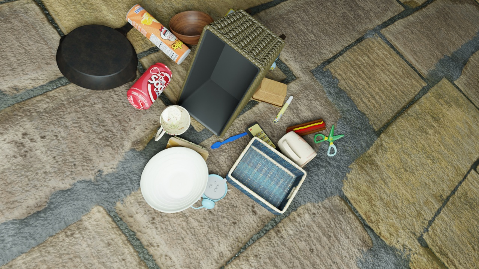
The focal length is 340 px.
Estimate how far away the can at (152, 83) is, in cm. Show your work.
Edges: (167, 66), (132, 105)
True span across the line of sight ≈ 15.3 cm
Span in the image = √((167 − 132)² + (105 − 66)²) = 52 px
Distance = focal length × true span ÷ span in the image = 340 × 15.3 ÷ 52 = 100.0 cm
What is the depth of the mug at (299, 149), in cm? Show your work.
Edges: (282, 136), (308, 161)
True span across the line of sight ≈ 11.1 cm
Span in the image = √((308 − 282)² + (161 − 136)²) = 36 px
Distance = focal length × true span ÷ span in the image = 340 × 11.1 ÷ 36 = 104.8 cm
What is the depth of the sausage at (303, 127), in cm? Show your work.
Edges: (286, 132), (325, 122)
True span across the line of sight ≈ 13.1 cm
Span in the image = √((325 − 286)² + (132 − 122)²) = 40 px
Distance = focal length × true span ÷ span in the image = 340 × 13.1 ÷ 40 = 111.3 cm
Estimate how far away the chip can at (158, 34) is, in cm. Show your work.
Edges: (129, 9), (185, 58)
True span across the line of sight ≈ 23.4 cm
Span in the image = √((185 − 129)² + (58 − 9)²) = 74 px
Distance = focal length × true span ÷ span in the image = 340 × 23.4 ÷ 74 = 107.5 cm
